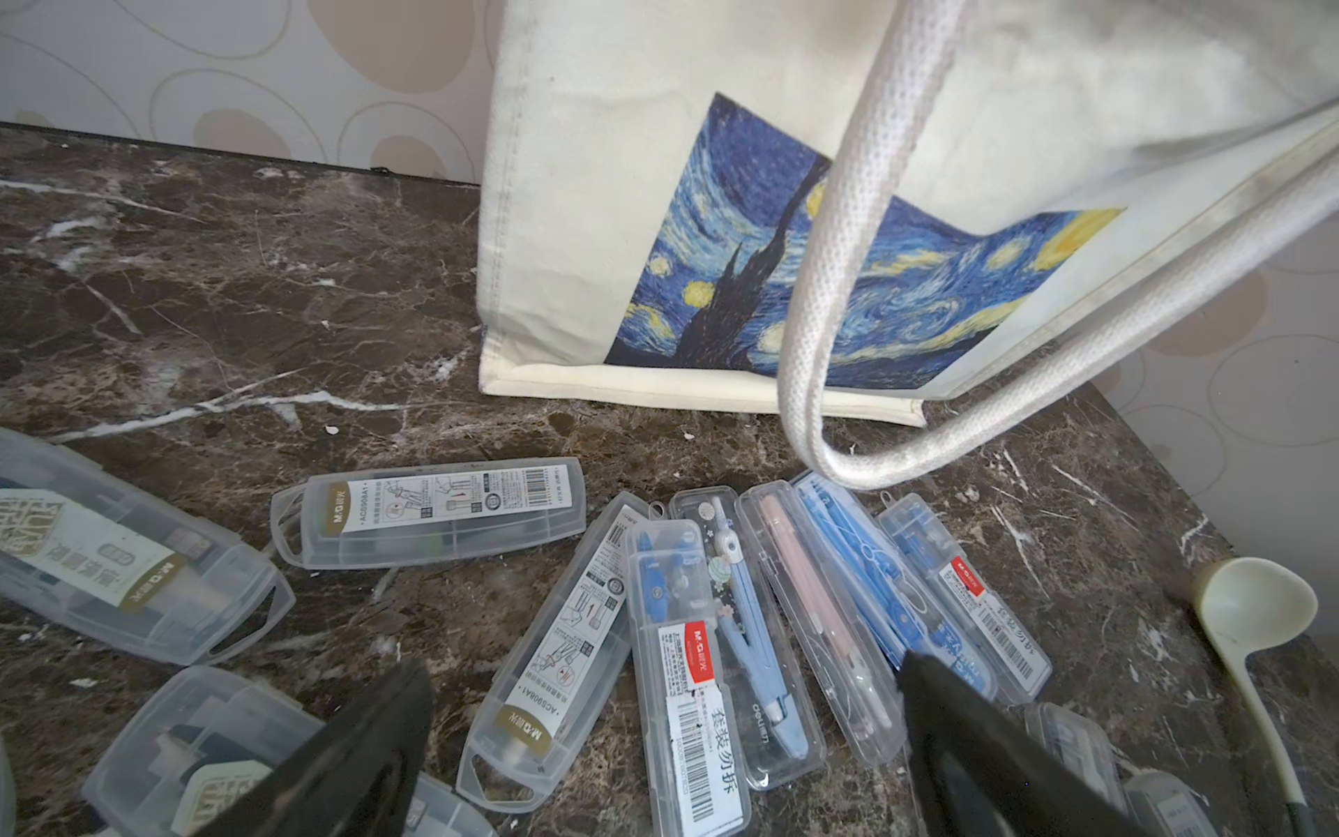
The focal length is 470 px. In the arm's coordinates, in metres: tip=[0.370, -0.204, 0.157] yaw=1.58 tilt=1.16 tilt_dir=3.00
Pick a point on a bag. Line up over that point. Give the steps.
Bag: pixel (1123, 120)
Where the gripper would land: (562, 747)
Offset right in the image ≈ 0.122 m
Offset up in the image ≈ 0.139 m
Image right, in the arm's axes = (cos(yaw), sin(yaw)) = (cos(1.58), sin(1.58)) = (-0.009, 1.000)
Image up, in the arm's axes = (-sin(yaw), cos(yaw)) = (-1.000, -0.009)
Move = offset right × image right + offset up × image up = 0.122 × (-0.009, 1.000) + 0.139 × (-1.000, -0.009) = (-0.140, 0.121) m
Target = tip + move = (0.370, -0.204) + (-0.140, 0.121) = (0.230, -0.083) m
Distance to move = √((-0.140)² + 0.121²) = 0.185 m
Lined up already (within 0.02 m)? 0.185 ≥ 0.02, so no
